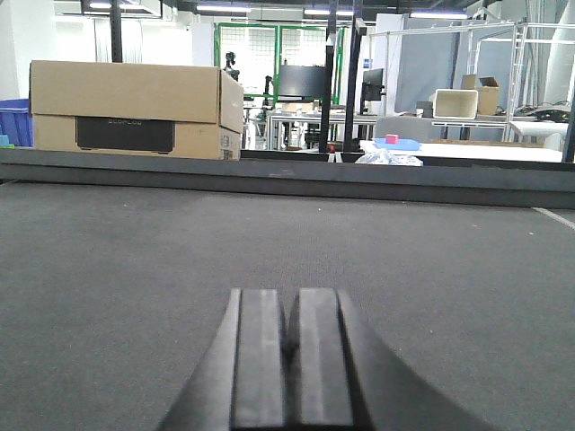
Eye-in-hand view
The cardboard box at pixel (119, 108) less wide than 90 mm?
no
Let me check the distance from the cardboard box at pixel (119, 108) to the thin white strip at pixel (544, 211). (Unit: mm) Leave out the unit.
988
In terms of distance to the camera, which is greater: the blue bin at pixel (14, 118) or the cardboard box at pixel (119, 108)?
blue bin
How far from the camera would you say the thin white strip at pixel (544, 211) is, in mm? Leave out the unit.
967
